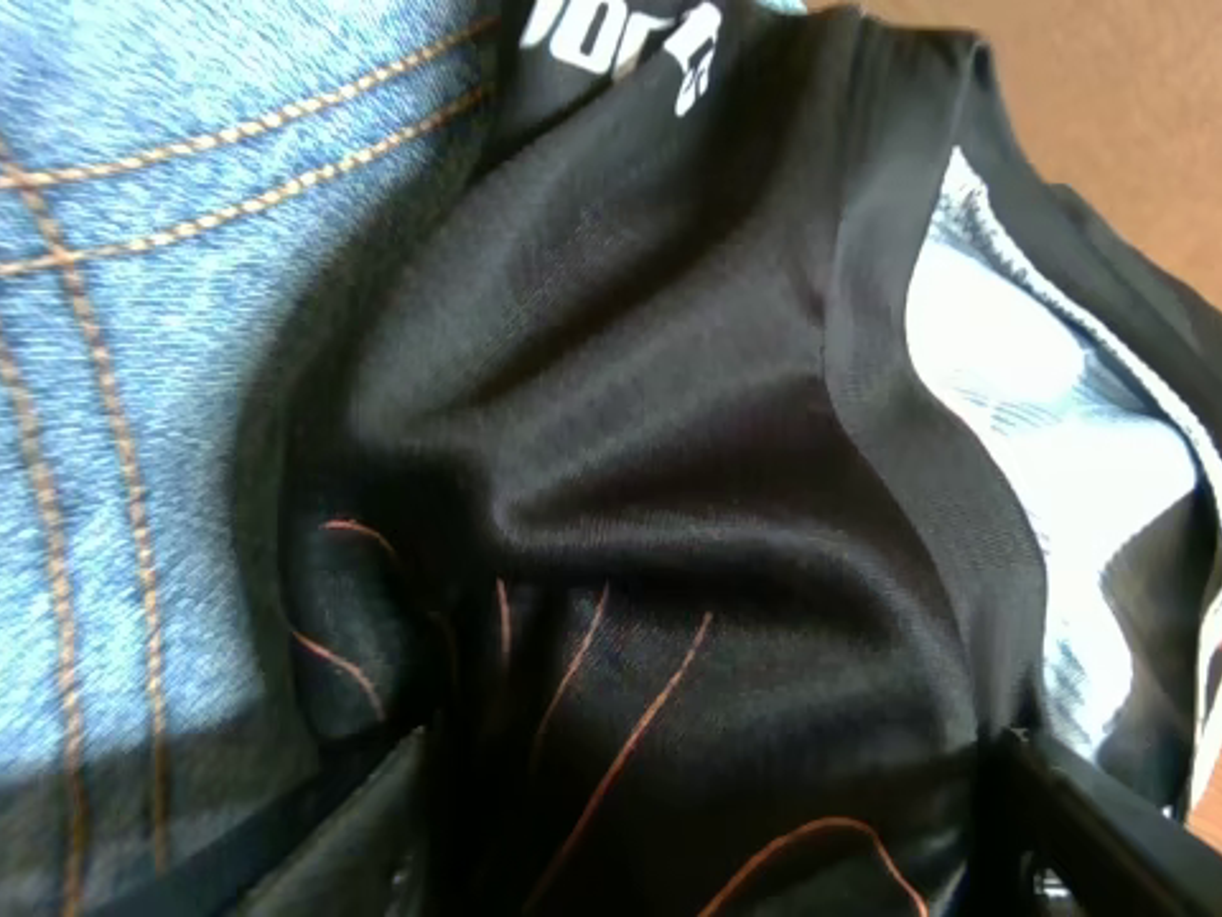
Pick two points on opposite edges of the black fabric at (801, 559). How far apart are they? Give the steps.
Physical size: about 7.9 cm
Endpoints: (425, 244), (1005, 729)
Size in the image = sqrt((1005 - 425)^2 + (729 - 244)^2) = 756 px
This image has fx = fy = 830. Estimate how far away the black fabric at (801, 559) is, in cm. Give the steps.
Depth = focal length * physical size / size in the image = 830 * 7.9 / 756 = 8.7 cm
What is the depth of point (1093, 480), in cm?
11.1
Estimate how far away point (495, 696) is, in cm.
8.2
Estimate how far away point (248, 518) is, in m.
0.087
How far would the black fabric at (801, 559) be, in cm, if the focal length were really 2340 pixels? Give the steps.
Depth = focal length * physical size / size in the image = 2340 * 7.9 / 756 = 24.5 cm
